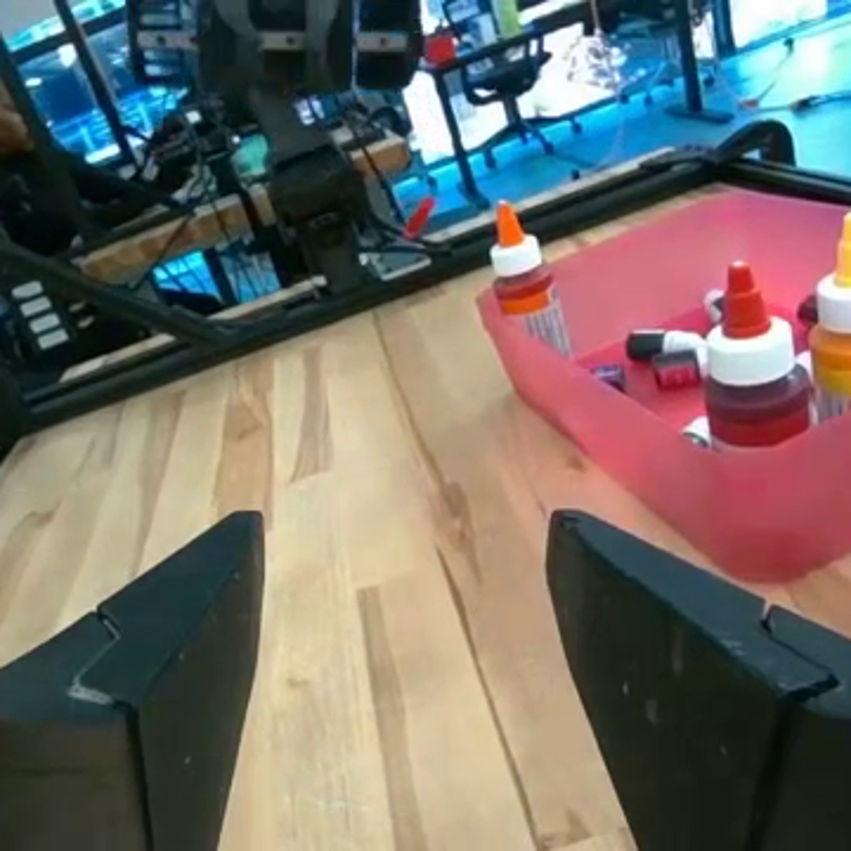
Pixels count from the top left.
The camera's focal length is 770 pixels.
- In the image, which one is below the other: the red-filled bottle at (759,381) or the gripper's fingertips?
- the gripper's fingertips
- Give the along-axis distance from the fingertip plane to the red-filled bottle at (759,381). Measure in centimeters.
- 16.9 cm
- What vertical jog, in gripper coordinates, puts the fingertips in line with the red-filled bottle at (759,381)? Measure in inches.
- 1.0 in down
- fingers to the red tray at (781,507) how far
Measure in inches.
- 8.4 in
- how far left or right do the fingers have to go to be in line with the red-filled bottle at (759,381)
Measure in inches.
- 5.4 in to the right
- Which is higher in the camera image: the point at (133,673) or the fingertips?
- the fingertips
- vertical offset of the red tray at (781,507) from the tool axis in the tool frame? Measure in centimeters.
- 6.5 cm down
